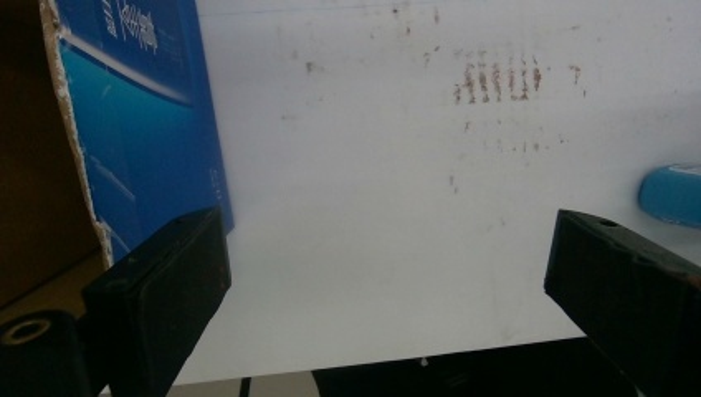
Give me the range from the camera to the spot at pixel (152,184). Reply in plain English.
The spot at pixel (152,184) sits about 159 millimeters away.
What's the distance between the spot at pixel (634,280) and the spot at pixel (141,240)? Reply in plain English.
approx 158 millimeters
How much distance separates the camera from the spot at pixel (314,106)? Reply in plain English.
Approximately 275 millimeters.
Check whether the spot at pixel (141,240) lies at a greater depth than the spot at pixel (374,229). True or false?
False.
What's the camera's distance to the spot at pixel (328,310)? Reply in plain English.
Approximately 309 millimeters.
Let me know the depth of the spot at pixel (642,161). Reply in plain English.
306 millimeters, roughly.
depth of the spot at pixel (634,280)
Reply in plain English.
Its depth is about 67 millimeters.
